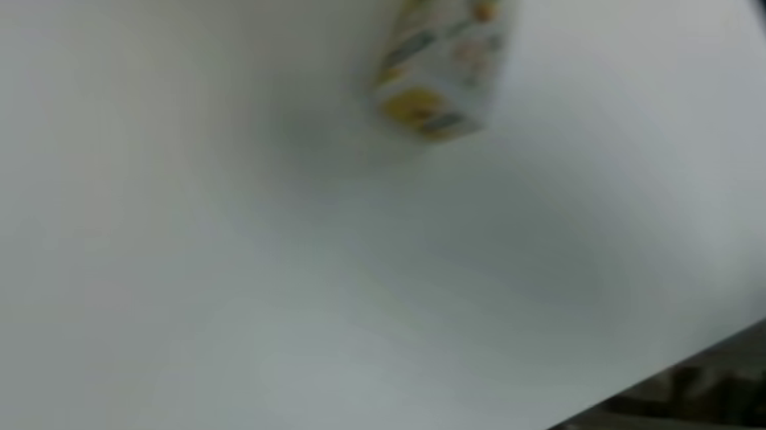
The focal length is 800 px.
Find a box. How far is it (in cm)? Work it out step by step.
Location: (443, 52)
Edges: (390, 37), (498, 69)
Size in pixels = √((498 − 390)² + (69 − 37)²) = 113 px
Real size ≈ 5.0 cm
Depth = focal length × real size ÷ size in pixels = 800 × 5.0 ÷ 113 = 35.4 cm
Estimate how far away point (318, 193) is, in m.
0.352
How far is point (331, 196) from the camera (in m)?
0.355
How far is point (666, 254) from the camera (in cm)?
49.0
